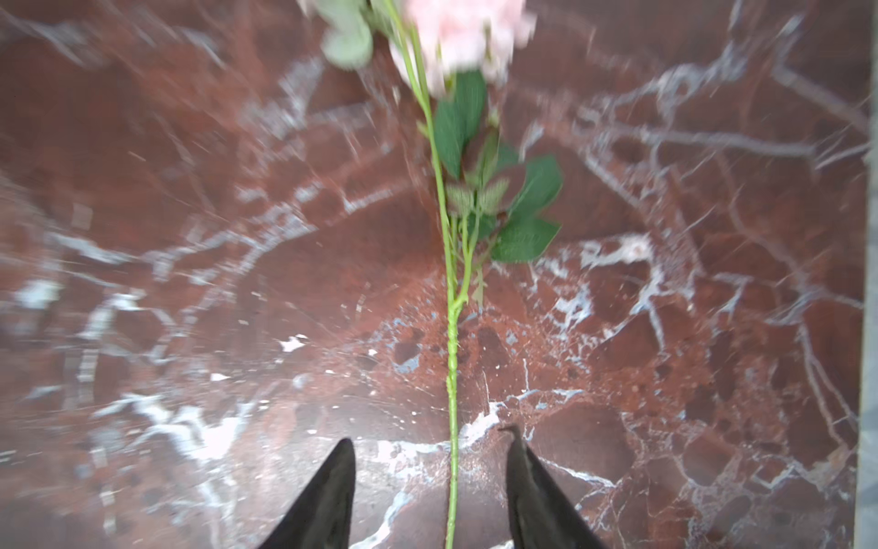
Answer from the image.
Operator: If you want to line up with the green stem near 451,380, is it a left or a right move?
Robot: right
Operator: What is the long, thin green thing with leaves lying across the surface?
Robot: A flower stem
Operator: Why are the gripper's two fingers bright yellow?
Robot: The gripper's two fingers are actually black, not yellow.
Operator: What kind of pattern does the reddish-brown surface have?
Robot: It has a marble-like pattern with irregular pale grey and white veins.
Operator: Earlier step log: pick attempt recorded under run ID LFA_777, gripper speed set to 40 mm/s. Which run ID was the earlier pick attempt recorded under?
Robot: The earlier pick attempt was recorded under run ID LFA_777.
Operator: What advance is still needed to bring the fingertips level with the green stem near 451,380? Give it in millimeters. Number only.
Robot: 93
